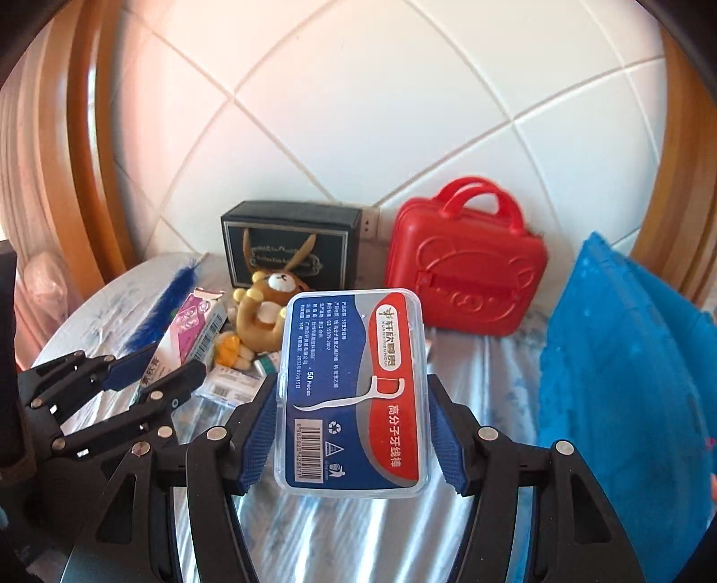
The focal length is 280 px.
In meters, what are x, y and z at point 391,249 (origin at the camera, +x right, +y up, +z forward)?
(0.070, 0.105, 0.494)

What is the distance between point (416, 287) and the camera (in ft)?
1.534

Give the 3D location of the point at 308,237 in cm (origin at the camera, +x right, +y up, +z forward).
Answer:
(-8.0, 12.5, 48.5)

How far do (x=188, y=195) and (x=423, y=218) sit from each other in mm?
592

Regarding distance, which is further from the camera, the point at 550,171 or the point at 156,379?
the point at 550,171

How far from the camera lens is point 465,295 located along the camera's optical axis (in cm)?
46.1

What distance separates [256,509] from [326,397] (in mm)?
294

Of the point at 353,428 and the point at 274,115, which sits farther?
the point at 274,115

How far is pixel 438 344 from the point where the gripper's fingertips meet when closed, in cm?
40.6

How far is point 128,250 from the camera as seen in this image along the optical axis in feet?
2.114

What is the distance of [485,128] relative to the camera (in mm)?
412

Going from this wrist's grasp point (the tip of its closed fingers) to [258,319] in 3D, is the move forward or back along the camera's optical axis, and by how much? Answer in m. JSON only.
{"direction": "forward", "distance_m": 0.281}

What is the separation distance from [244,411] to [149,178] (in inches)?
32.35

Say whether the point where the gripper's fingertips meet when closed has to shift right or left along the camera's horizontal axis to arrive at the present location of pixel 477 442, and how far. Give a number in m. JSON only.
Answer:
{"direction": "right", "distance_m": 0.036}

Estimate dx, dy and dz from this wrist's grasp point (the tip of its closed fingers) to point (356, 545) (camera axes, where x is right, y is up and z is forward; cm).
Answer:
(0.2, -24.5, 10.7)

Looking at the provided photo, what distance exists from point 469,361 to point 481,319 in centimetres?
8.2

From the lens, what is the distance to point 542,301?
2.049 feet

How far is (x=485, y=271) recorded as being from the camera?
1.393ft

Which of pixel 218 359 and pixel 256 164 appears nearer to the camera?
pixel 218 359

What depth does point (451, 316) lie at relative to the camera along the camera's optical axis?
491 mm

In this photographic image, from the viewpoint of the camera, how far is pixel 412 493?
0.260 ft

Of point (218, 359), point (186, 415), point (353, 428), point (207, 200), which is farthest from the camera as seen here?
point (207, 200)

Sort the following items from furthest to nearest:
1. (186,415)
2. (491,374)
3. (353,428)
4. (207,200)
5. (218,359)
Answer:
(207,200) > (491,374) > (218,359) > (186,415) > (353,428)

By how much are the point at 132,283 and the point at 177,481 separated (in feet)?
2.509

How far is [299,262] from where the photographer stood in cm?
51.2

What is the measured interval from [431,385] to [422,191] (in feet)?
1.687

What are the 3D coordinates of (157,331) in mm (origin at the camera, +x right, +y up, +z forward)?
(-380, -48, 441)
